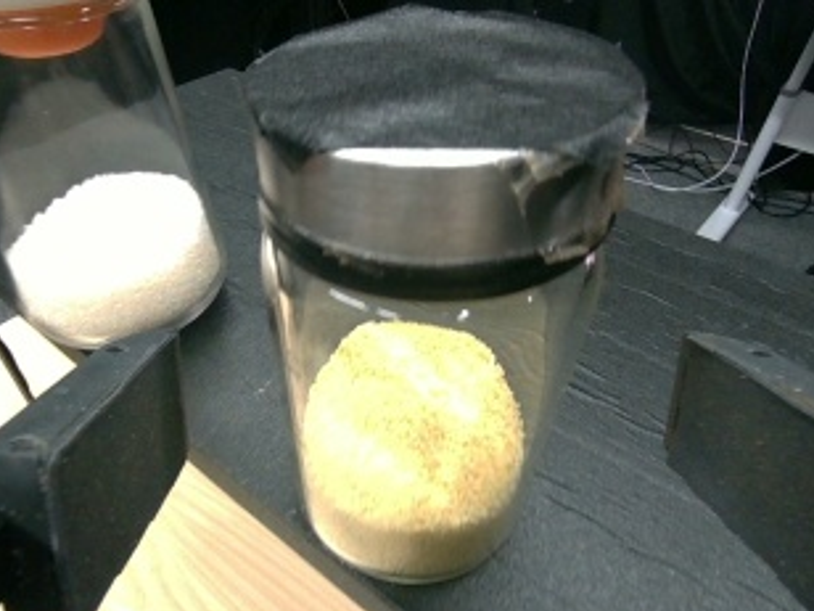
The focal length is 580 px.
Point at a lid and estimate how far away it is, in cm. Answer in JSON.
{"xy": [450, 122], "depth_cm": 6.9}
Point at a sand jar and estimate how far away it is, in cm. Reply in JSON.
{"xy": [46, 72], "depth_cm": 12.8}
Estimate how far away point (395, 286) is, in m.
0.07
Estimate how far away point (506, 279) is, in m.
0.07
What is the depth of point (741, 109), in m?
1.79
